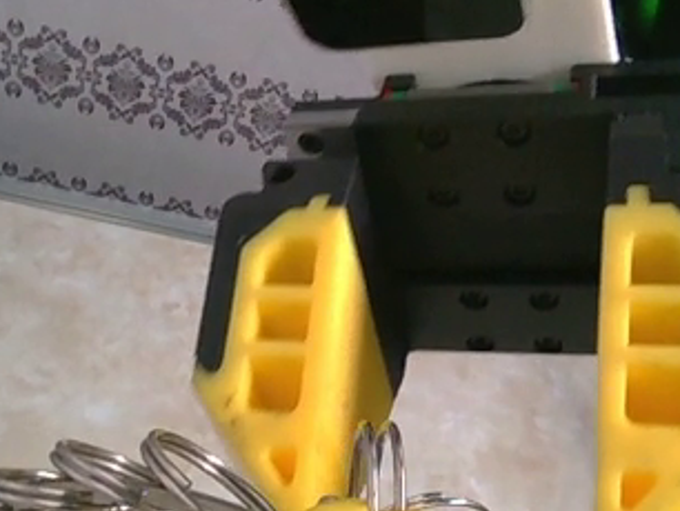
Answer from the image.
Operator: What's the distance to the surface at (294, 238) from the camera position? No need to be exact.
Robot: ~167 millimeters
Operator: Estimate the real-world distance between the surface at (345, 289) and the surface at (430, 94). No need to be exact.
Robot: ~48 millimeters
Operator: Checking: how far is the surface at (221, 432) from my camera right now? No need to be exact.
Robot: ~154 millimeters
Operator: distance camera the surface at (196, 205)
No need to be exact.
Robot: ~790 millimeters
